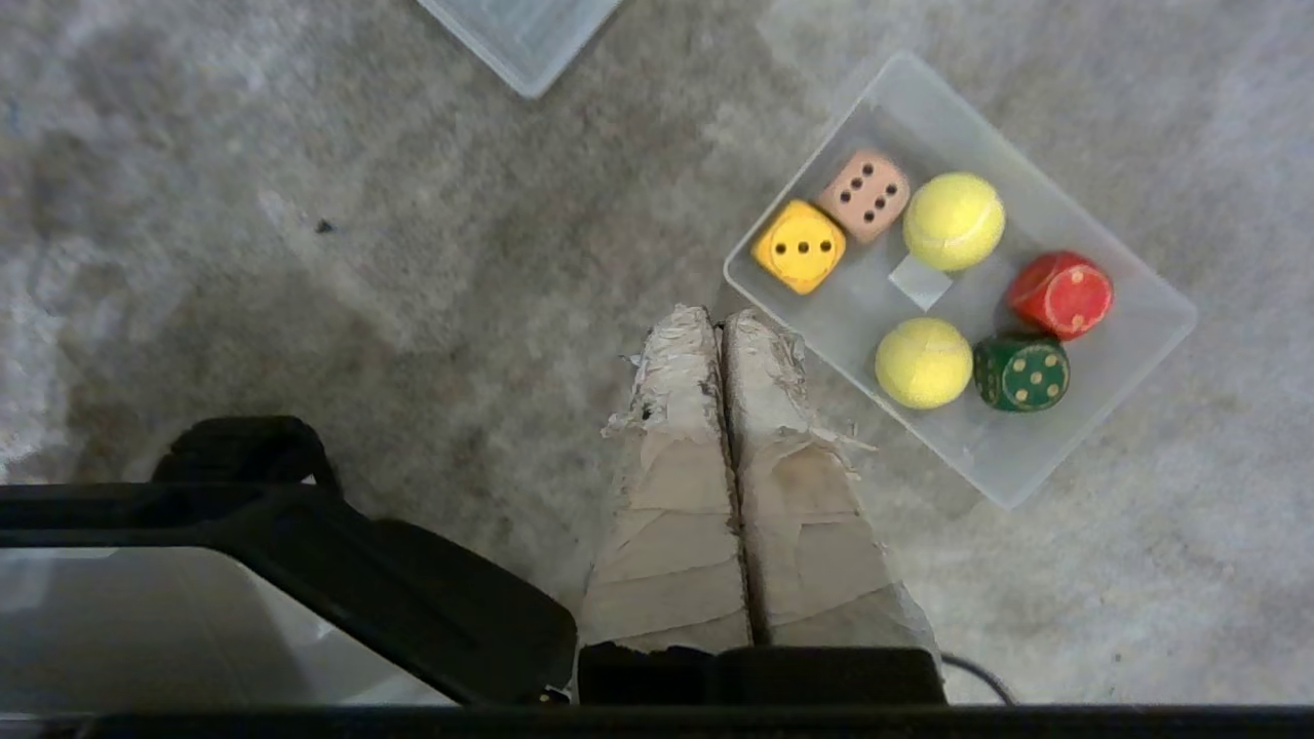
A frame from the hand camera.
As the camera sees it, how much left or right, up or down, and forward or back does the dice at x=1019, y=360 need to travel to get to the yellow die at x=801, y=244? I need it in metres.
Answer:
Left 0.150 meters, then up 0.078 meters, then back 0.003 meters.
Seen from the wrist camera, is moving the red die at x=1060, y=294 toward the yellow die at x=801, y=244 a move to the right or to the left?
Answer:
Left.
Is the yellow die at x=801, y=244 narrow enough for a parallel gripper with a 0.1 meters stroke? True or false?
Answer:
True.
